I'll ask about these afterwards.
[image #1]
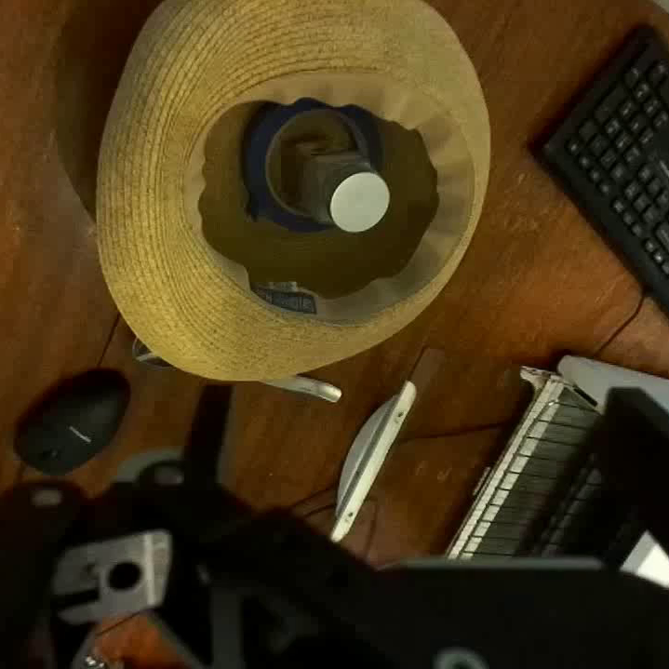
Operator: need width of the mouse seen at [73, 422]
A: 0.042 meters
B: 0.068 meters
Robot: B
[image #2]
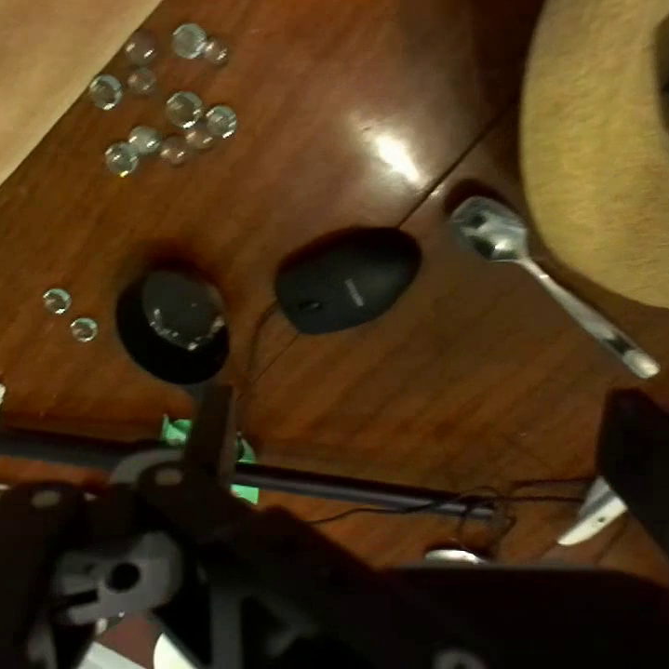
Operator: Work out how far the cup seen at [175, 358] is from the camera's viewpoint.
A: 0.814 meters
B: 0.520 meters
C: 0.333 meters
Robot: B
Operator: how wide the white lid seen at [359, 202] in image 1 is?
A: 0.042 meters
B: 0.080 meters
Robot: A
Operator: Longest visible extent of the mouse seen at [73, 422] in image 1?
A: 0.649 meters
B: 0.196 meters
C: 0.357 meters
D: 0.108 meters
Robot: D
